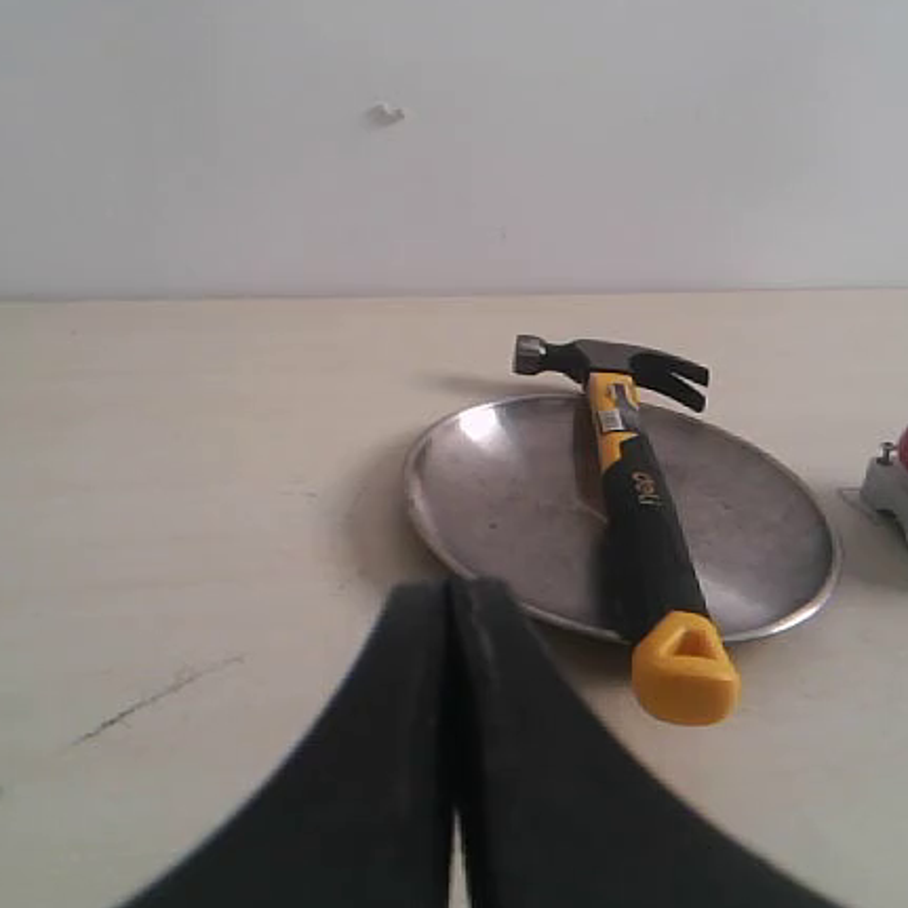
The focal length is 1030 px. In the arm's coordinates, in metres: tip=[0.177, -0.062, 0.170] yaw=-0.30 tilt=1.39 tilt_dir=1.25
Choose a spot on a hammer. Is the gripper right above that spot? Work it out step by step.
Hammer: pixel (639, 510)
Going straight down, the gripper lands: below the image
Error right in the image ~ 0.107 m
Error up in the image ~ 0.254 m
Image right, in the arm's axes = (cos(yaw), sin(yaw)) = (cos(-0.30), sin(-0.30)) = (0.955, -0.296)
Image up, in the arm's axes = (-sin(yaw), cos(yaw)) = (0.296, 0.955)
Move = error right * image right + error up * image up = 0.107 * (0.955, -0.296) + 0.254 * (0.296, 0.955) = (0.177, 0.211) m
Target = tip + move = (0.177, -0.062) + (0.177, 0.211) = (0.354, 0.149) m
Length of the move = sqrt(0.177**2 + 0.211**2) = 0.275 m
Lined up (within 0.02 m)? 0.275 >= 0.02, so no
